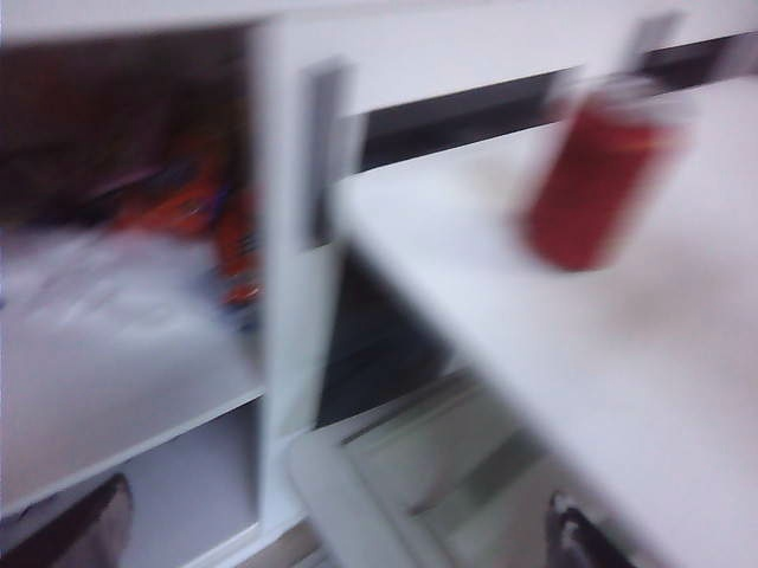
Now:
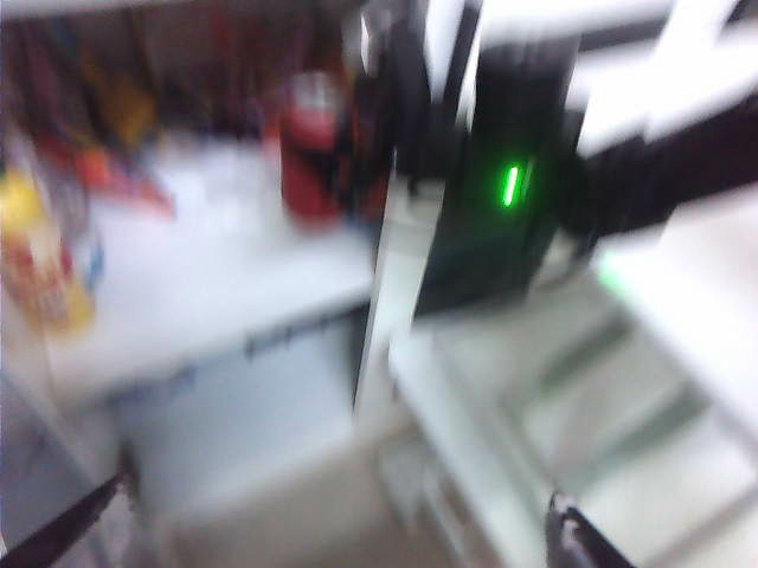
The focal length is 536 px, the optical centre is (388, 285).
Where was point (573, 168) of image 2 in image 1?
moved
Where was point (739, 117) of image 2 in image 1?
moved
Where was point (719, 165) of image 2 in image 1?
moved
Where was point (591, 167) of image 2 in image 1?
moved
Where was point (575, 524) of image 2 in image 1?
on the gripper
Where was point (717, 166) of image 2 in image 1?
moved
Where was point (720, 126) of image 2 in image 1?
moved
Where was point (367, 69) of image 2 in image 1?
moved
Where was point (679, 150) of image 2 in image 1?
moved
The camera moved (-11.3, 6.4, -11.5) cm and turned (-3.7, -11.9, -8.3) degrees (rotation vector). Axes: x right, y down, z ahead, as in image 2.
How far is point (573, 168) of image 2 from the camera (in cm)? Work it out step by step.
In image 1: it moved, so can't triangulate
Estimated depth ≈ 37.1 cm
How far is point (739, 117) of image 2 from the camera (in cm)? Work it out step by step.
In image 1: it moved, so can't triangulate
Estimated depth ≈ 30.0 cm
